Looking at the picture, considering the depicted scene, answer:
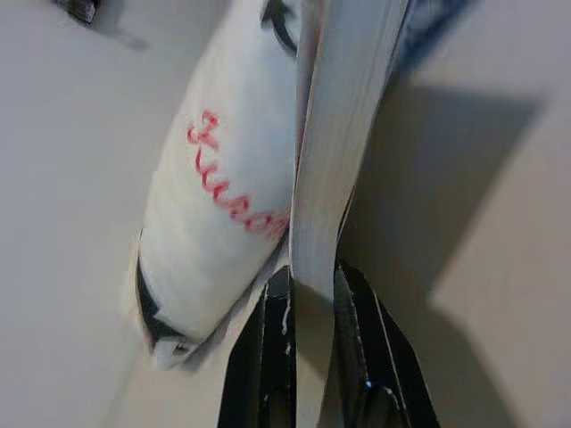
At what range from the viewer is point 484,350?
9.0 centimetres

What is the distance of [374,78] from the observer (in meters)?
0.083

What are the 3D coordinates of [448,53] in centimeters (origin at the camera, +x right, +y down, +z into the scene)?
(8.0, -8.0, 18.2)

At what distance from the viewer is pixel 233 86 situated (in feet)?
0.714

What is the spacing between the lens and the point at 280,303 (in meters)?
0.084

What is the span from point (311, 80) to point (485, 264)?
0.221ft

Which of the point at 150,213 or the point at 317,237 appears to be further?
the point at 150,213

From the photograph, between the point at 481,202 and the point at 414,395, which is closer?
the point at 414,395

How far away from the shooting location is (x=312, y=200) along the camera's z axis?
0.093 meters

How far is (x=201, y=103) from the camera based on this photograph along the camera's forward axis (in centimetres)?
23.6

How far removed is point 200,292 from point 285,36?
20.4 cm

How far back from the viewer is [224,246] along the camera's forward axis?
263 millimetres

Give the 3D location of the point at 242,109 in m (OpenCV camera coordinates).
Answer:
(-0.028, -0.062, 0.219)

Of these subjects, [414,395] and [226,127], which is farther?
[226,127]

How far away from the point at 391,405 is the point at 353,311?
2.0cm

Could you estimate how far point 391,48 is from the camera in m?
0.082

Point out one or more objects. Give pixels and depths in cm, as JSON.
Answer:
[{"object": "thin book", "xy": [340, 134], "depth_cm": 8.7}]

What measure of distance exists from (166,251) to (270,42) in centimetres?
18.3
